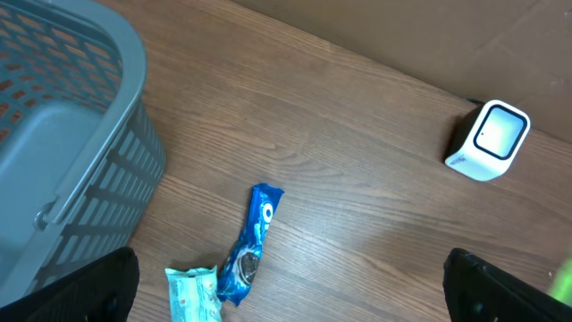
(1) Does point <239, 72> lie farther from the camera than point <251, 209>?
[a] No [b] Yes
Solution: b
(2) Does point <63, 187> lie farther from the camera than point <365, 36>?
[a] Yes [b] No
Solution: b
(3) Quick one: depth of point <421, 66>?
[a] 136 mm [b] 221 mm [c] 583 mm [d] 359 mm
Solution: c
(4) Work out how far point <365, 36> is from point <421, 66>.
[a] 63 mm [b] 30 mm [c] 271 mm [d] 130 mm
Solution: d
(5) What's the distance to point <430, 168> from the camera position?
[a] 4144 mm [b] 2116 mm [c] 552 mm [d] 1080 mm
Solution: c
